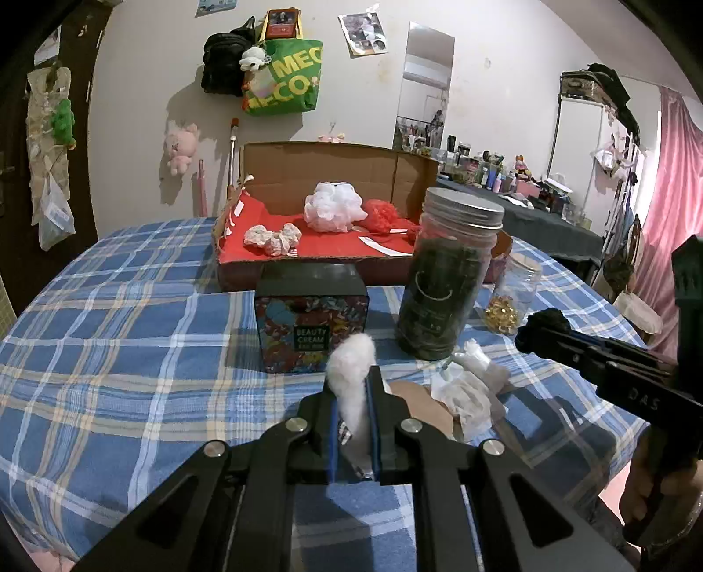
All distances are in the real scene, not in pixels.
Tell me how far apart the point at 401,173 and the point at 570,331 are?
428 mm

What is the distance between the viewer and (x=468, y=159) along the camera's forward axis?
3.723ft

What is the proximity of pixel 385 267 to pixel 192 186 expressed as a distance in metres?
1.316

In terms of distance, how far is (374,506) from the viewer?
0.112 m

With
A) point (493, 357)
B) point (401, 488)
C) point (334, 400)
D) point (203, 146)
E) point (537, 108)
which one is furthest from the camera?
point (537, 108)

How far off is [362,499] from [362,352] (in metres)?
0.081

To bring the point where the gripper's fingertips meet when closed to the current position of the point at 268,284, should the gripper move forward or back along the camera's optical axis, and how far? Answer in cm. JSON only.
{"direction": "forward", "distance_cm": 2.4}

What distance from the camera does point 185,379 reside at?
6.25 inches

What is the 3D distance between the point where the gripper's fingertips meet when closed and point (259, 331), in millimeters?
66

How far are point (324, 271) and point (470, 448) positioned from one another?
0.135m

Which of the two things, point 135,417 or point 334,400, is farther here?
point 135,417

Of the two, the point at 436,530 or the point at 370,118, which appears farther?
the point at 370,118

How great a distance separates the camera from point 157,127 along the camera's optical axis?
0.855 meters

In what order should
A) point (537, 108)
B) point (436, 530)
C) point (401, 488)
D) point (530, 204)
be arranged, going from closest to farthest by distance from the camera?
point (436, 530)
point (401, 488)
point (530, 204)
point (537, 108)

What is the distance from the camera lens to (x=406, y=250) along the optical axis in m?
0.387

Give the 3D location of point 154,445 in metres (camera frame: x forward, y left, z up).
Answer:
(0.113, 0.119, -0.084)

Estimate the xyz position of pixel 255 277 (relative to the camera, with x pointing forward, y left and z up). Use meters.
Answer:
(0.244, 0.091, 0.026)

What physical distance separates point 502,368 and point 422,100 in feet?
4.926

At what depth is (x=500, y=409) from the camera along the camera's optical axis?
16.6 cm

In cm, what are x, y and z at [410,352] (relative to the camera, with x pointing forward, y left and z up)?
(21.4, -4.7, -3.8)

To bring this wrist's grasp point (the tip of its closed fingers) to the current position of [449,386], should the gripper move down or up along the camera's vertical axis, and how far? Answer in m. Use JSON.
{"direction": "down", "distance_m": 0.021}

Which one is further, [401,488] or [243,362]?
[243,362]

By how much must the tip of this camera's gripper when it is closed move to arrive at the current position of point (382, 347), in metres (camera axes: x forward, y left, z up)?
(0.088, -0.025, 0.000)

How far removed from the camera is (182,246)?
13.16 inches

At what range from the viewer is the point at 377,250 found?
0.368 meters

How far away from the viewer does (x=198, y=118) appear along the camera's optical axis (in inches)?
35.78
